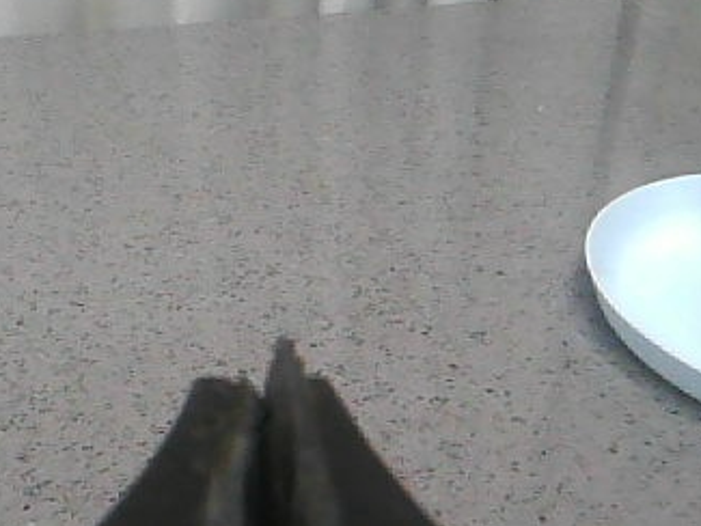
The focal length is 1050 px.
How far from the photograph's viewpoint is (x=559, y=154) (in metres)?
0.569

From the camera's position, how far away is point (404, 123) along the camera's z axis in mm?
596

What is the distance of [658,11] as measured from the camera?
0.784 meters

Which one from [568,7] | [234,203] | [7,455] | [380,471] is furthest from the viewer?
[568,7]

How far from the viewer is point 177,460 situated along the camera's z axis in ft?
0.324

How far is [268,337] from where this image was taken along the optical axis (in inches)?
16.22

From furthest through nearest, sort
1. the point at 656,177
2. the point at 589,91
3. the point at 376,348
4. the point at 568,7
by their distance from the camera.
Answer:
1. the point at 568,7
2. the point at 589,91
3. the point at 656,177
4. the point at 376,348

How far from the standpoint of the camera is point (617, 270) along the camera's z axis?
1.469 feet

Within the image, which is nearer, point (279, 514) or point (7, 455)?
point (279, 514)

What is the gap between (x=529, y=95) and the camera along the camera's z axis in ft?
2.089

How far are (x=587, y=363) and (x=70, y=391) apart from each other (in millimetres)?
191

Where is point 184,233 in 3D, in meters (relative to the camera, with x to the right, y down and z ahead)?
(-0.076, -0.013, 0.479)

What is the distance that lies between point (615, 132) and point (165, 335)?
30.2cm

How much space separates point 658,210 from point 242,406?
1.333ft

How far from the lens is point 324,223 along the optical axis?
491mm

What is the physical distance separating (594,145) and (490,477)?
27.7 cm

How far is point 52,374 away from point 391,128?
269 millimetres

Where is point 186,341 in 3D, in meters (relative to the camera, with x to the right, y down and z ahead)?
(-0.063, 0.031, 0.407)

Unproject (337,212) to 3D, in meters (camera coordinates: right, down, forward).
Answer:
(-0.006, -0.024, 0.502)

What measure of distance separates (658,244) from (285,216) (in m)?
0.166

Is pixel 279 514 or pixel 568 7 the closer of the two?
pixel 279 514

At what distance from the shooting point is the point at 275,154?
55.7 centimetres
